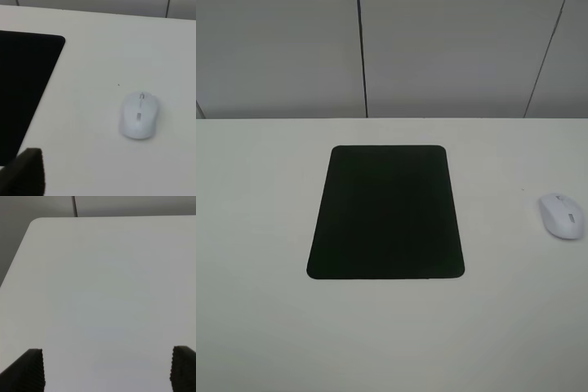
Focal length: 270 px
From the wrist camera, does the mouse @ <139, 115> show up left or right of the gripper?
Right.
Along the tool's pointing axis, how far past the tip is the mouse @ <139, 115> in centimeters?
25.9 centimetres.
